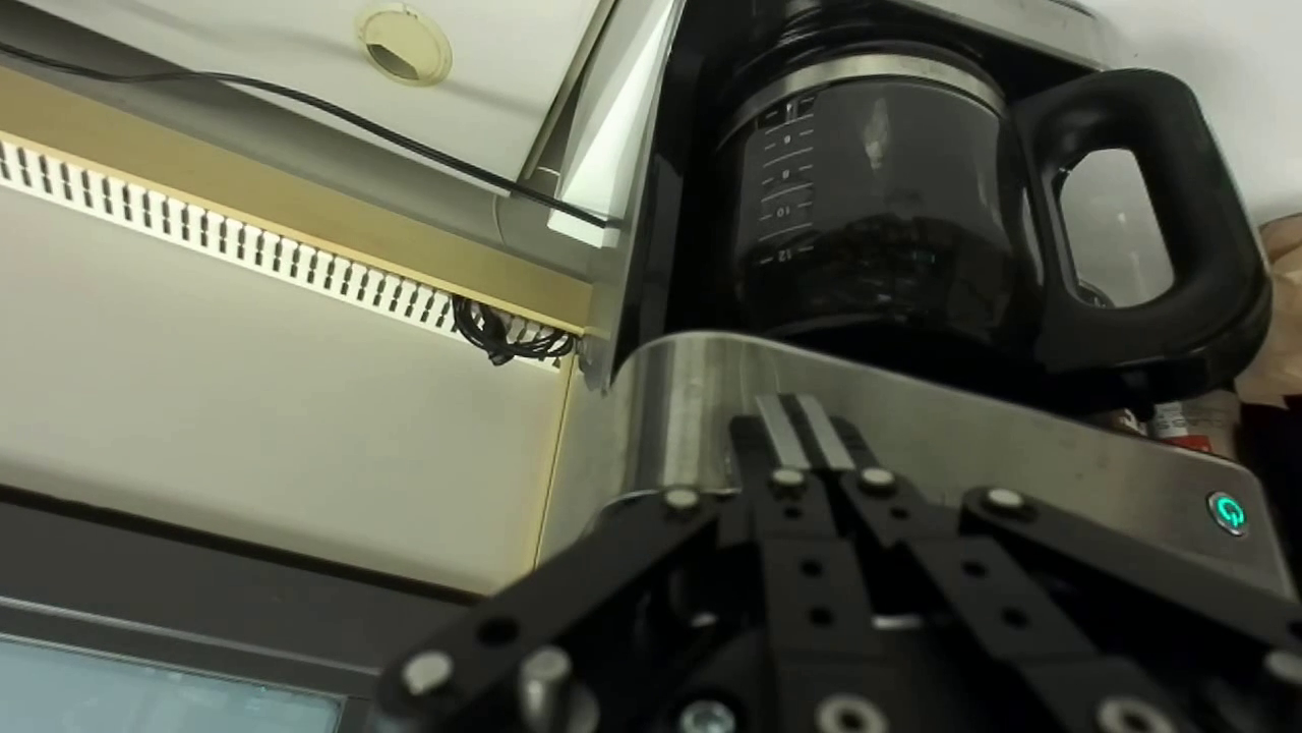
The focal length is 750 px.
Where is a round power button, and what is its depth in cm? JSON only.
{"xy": [1228, 512], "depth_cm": 19.9}
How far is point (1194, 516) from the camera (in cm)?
19.6
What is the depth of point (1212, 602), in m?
0.099
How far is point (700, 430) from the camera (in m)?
0.177
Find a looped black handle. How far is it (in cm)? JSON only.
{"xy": [1210, 254], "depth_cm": 23.1}
